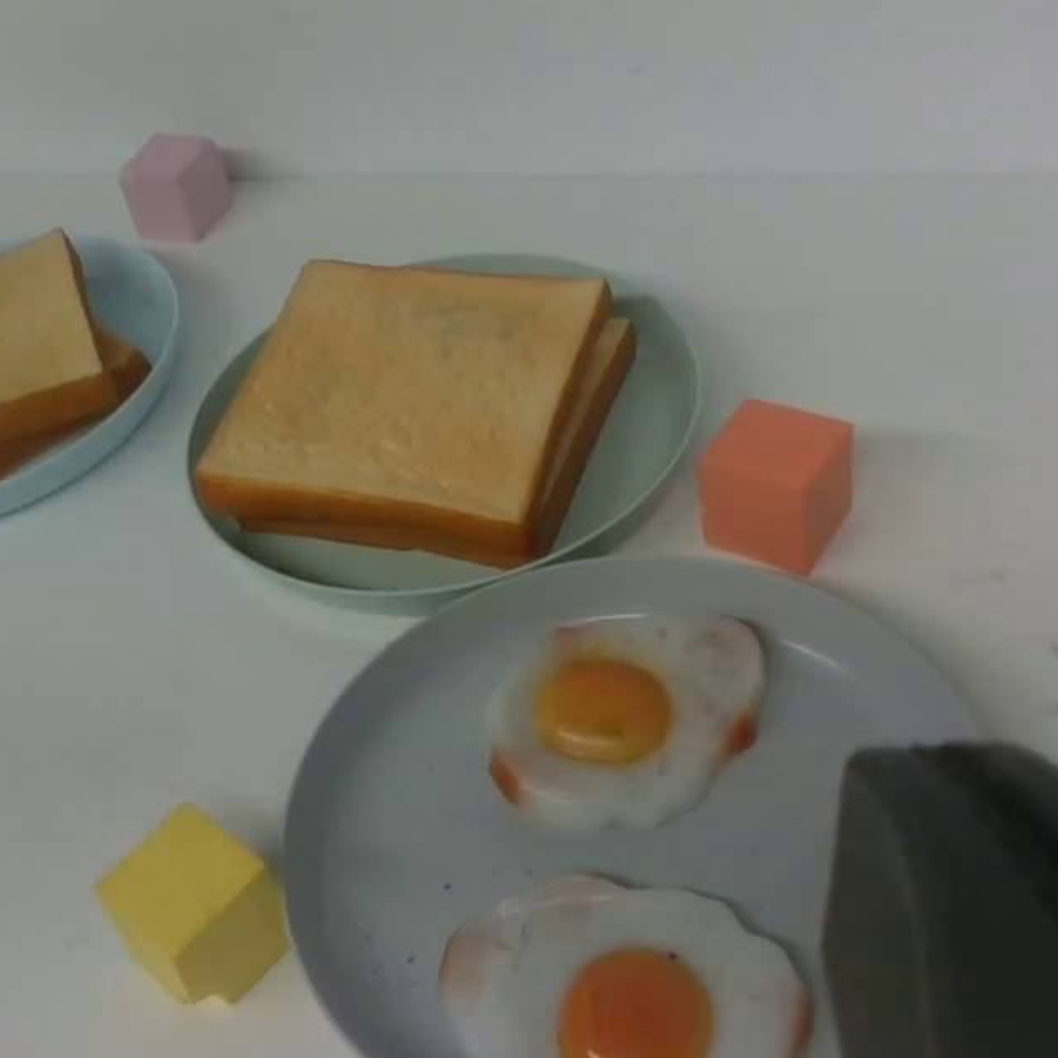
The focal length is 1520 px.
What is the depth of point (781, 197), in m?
0.632
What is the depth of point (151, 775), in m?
0.477
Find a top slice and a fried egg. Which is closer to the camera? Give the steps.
Top slice: at (405, 397), depth: about 51.9 cm
Fried egg: at (607, 976), depth: about 38.2 cm
Compare the depths: 38.2 < 51.9
Closer: fried egg
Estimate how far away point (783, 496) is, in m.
0.460
